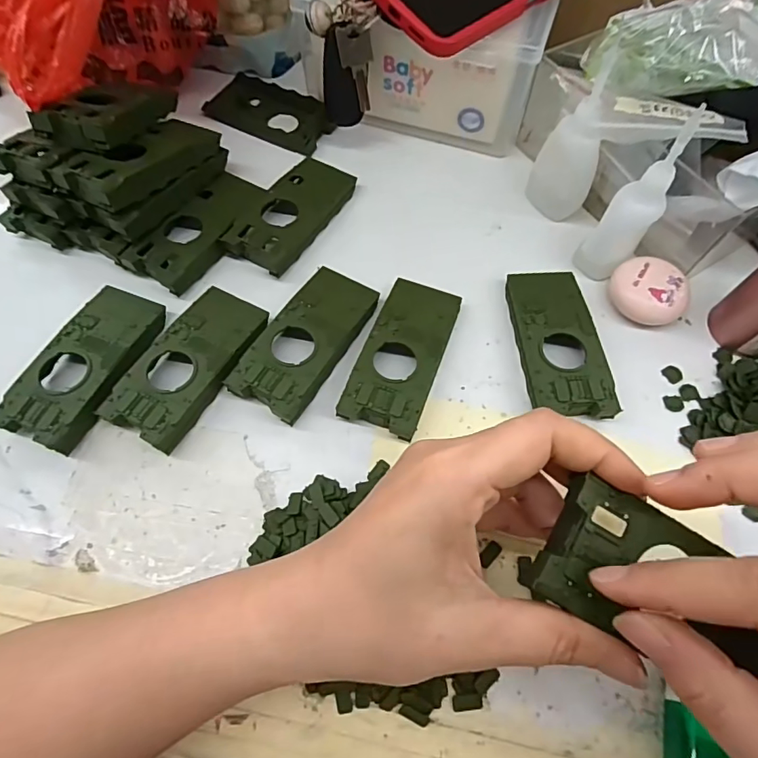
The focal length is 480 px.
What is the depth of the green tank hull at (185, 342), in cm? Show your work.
Endpoints: (243, 300), (141, 438)
Real size ≈ 10.4 cm
Size in the image = √((243 - 141)² + (438 - 300)²) = 172 px
Distance = focal length × real size / size in the image = 480 × 10.4 / 172 = 29.0 cm
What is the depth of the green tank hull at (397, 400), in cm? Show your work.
Endpoints: (424, 285), (373, 424)
Real size ≈ 9.1 cm
Size in the image = √((424 - 373)² + (424 - 285)²) = 148 px
Distance = focal length × real size / size in the image = 480 × 9.1 / 148 = 29.5 cm
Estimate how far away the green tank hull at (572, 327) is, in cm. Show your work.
Endpoints: (542, 272), (578, 416)
Real size ≈ 9.3 cm
Size in the image = √((578 - 542)² + (416 - 272)²) = 148 px
Distance = focal length × real size / size in the image = 480 × 9.3 / 148 = 30.2 cm
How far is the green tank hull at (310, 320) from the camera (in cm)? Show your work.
Endpoints: (349, 278), (258, 402)
Real size ≈ 9.5 cm
Size in the image = √((349 - 258)² + (402 - 278)²) = 154 px
Distance = focal length × real size / size in the image = 480 × 9.5 / 154 = 29.6 cm
